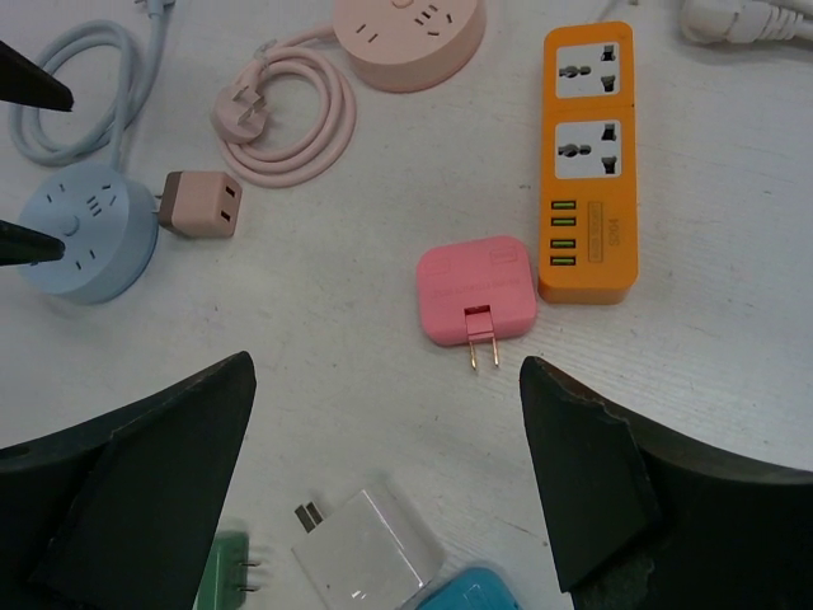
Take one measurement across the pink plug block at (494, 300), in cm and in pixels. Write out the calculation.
True size ≈ 6.6 cm
Edges: (419, 312), (536, 294)
Size in pixels = √((536 − 419)² + (312 − 294)²) = 118 px
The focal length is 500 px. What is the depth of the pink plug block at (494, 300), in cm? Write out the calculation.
Distance = focal length × true size ÷ size in pixels = 500 × 6.6 ÷ 118 = 28.0 cm
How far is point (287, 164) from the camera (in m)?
0.34
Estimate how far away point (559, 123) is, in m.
0.28
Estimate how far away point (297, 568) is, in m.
0.28
